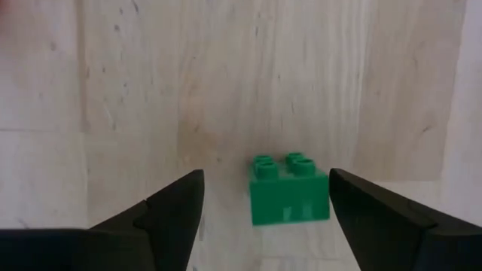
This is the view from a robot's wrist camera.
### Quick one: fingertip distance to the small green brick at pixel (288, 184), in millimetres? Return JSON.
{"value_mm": 15}

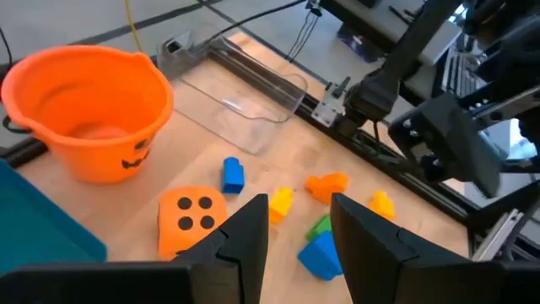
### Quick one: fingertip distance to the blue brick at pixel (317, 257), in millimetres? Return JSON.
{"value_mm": 315}

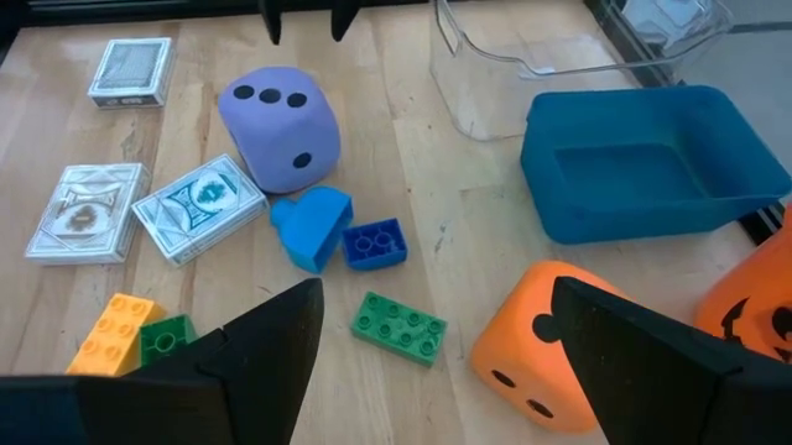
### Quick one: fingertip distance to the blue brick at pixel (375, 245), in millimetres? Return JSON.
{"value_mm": 211}

